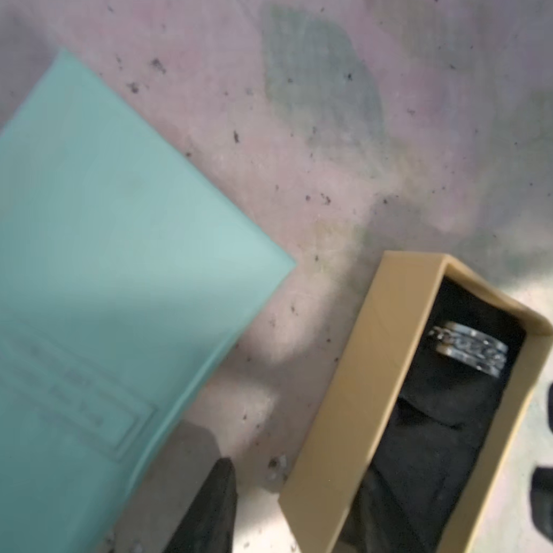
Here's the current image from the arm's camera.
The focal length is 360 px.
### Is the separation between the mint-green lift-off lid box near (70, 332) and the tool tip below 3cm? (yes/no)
No.

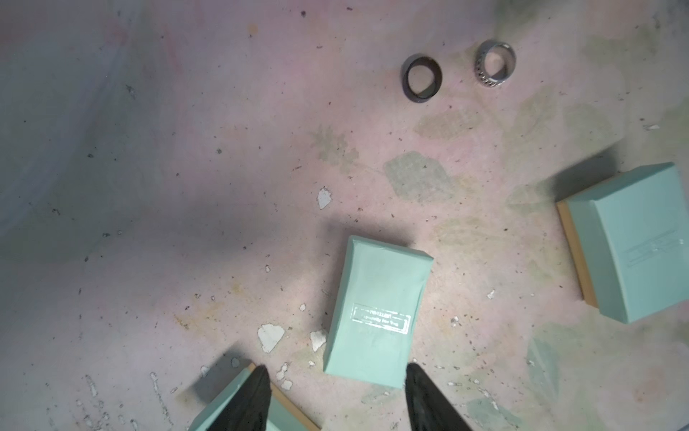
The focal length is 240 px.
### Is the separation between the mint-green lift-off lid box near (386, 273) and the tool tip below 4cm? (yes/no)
No.

